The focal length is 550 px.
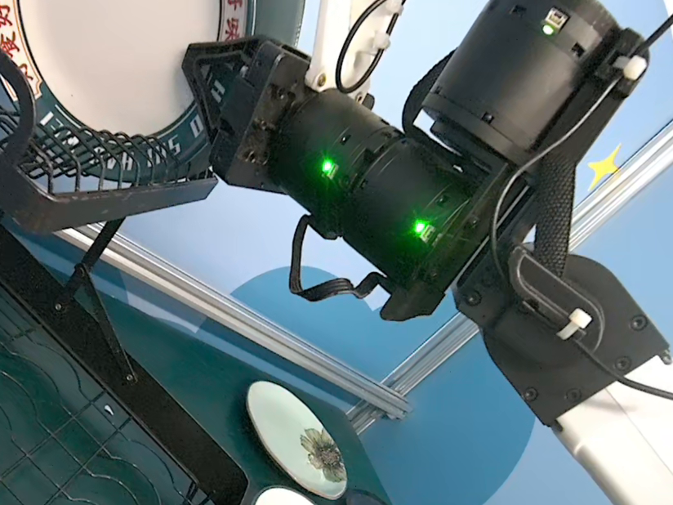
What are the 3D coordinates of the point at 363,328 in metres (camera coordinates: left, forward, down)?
(-0.043, 0.986, 0.131)

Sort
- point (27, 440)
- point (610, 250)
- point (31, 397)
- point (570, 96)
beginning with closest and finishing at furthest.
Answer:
point (570, 96) < point (27, 440) < point (31, 397) < point (610, 250)

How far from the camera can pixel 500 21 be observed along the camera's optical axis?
0.25 meters

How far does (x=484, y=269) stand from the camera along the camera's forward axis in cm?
25.0

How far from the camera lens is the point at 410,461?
3.300ft

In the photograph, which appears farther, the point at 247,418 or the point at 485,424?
the point at 485,424

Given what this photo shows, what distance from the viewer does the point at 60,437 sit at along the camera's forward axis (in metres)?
0.43

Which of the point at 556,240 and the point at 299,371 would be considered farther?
the point at 299,371

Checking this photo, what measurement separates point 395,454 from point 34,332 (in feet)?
2.39

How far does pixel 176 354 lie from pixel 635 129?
77.3cm

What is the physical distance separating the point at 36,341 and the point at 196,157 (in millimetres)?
253

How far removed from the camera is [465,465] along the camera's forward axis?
95.3 centimetres

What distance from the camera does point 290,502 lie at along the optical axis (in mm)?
631

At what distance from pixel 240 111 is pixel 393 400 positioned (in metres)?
0.83

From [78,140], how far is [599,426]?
33.3 centimetres

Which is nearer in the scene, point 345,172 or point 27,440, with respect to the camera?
point 345,172

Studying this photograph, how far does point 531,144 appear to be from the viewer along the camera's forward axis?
10.03 inches

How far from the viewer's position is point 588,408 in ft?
0.80

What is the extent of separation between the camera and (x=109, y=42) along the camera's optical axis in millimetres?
388

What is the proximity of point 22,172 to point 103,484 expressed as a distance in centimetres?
32.1

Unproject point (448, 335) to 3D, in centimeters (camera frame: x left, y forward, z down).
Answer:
(-19.9, 106.0, 15.2)

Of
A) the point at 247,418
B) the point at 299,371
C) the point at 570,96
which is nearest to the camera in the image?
the point at 570,96

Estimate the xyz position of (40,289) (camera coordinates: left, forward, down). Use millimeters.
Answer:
(285, 490, 31)
